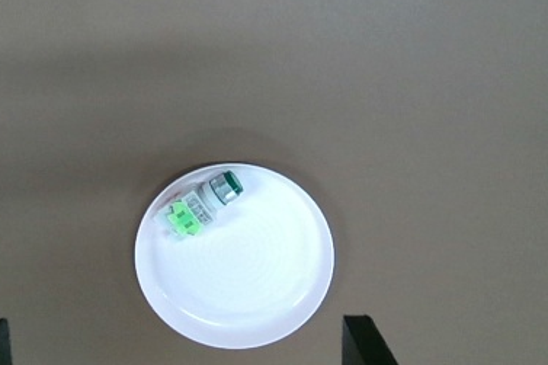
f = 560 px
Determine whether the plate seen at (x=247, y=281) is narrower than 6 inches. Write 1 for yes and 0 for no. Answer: 0
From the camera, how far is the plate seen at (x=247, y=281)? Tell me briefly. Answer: The plate seen at (x=247, y=281) sits 54.0 centimeters from the camera.
